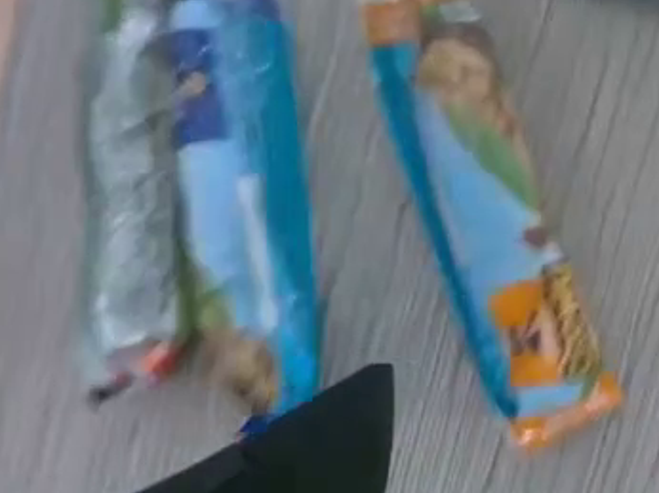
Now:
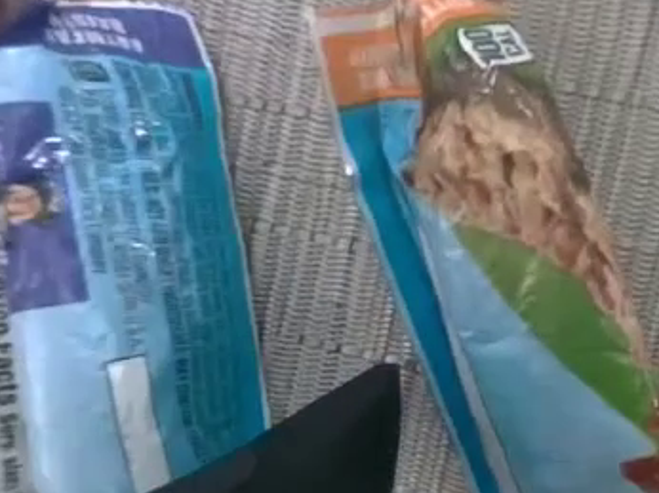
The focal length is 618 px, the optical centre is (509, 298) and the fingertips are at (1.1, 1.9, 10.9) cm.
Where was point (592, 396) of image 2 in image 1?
[507, 195]
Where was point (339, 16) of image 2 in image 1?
out of view
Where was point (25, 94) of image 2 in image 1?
[200, 24]
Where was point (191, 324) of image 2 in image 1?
[277, 164]
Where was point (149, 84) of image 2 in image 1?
[259, 27]
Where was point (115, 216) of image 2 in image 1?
[244, 94]
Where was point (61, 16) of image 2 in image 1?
out of view
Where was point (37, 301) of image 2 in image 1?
[198, 137]
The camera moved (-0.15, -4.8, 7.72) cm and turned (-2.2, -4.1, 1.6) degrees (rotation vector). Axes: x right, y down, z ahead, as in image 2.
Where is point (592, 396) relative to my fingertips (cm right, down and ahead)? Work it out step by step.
In image 1: (507, 195)
Lens distortion: small
Corrected for the turn = (507, 195) rotated by (2.2, 4.1, -1.6) degrees = (548, 170)
Disparity in y = 170 − 396 = -226 px
Pixels from centre = 170 − 298 = -128 px
Depth = (focal length × move down − pixels from centre × move ahead) ÷ disparity = (618 × (-4.8) − (-128) × 7.72) ÷ (-226) = (-2966.4 − (-988.16)) ÷ (-226) = -1978.24 ÷ (-226) = 8.8 cm
Right of the camera = (x − centre x) × depth ÷ focal length = (592 − 509) × 8.8 ÷ 618 = 1.2 cm
Down from the camera = (y − centre y) × depth ÷ focal length = (396 − 298) × 8.8 ÷ 618 = 1.4 cm
From the fingertips = (right, down, depth) − fingertips = (1.2, 1.4, 8.8) − (1.1, 1.9, 10.9) = (0.1, -0.5, -2.1) cm
Between the fingers? maybe
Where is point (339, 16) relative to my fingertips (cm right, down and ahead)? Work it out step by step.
In image 1: out of view, so can't triangulate
Depth by eye ≈ 10.6 cm
Right of the camera = (x − centre x) × depth ÷ focal length = (339 − 509) × 10.6 ÷ 618 = -2.9 cm
Down from the camera = (y − centre y) × depth ÷ focal length = (16 − 298) × 10.6 ÷ 618 = -4.8 cm
From the fingertips = (right, down, depth) − fingertips = (-2.9, -4.8, 10.6) − (1.1, 1.9, 10.9) = (-4.0, -6.7, -0.3) cm
Between the fingers? no
